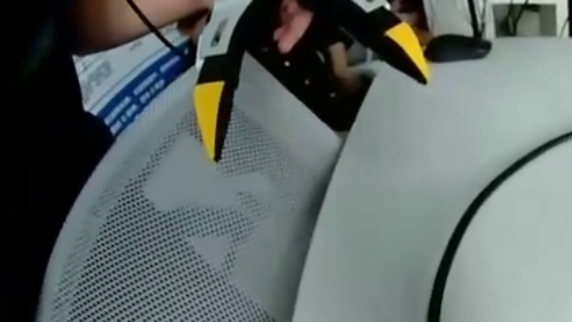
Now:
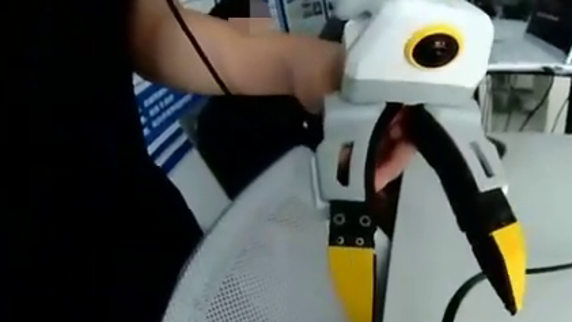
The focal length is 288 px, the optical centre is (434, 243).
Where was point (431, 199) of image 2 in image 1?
[399, 98]
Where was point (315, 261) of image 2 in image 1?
[236, 162]
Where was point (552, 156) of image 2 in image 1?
[550, 54]
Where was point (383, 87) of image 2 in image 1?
moved
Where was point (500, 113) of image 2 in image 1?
hidden
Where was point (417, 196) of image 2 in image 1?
[383, 98]
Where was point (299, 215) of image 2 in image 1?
hidden
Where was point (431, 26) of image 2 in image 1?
moved
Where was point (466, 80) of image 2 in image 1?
moved
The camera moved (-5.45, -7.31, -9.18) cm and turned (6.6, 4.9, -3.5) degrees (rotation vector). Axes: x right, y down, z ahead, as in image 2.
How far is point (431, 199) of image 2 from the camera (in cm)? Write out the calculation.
Same point in image 1: (399, 98)
Lens distortion: too large to triangulate
Estimated depth ≈ 41.1 cm
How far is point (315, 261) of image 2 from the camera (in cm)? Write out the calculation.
Same point in image 1: (236, 162)
Lens distortion: too large to triangulate
Estimated depth ≈ 27.2 cm
